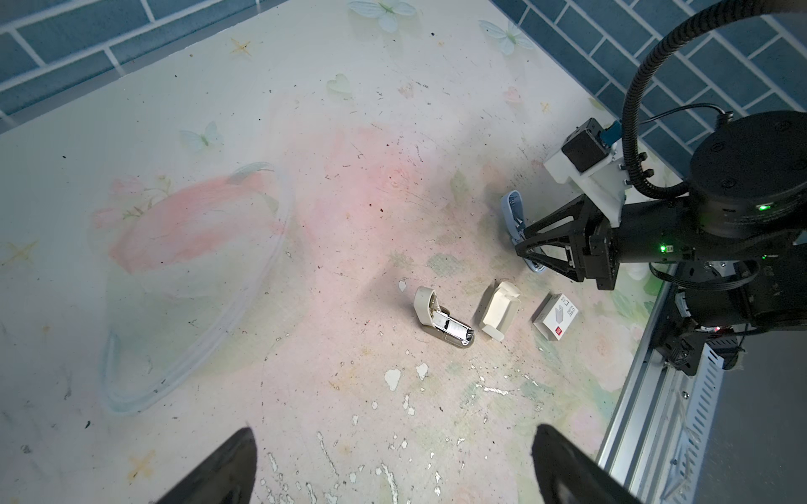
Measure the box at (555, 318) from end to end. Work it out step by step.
Real span: about 5.8 cm
Endpoints: (543, 335), (569, 300)
Apparent span = sqrt((569 - 543)^2 + (335 - 300)^2) = 44 px
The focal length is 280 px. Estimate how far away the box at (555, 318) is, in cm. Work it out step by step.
Depth = focal length * real span / apparent span = 280 * 5.8 / 44 = 36.9 cm
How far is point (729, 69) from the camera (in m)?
0.45
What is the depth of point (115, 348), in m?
0.26
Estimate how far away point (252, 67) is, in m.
0.38
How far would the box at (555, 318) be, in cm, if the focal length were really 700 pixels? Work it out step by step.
Depth = focal length * real span / apparent span = 700 * 5.8 / 44 = 92.3 cm
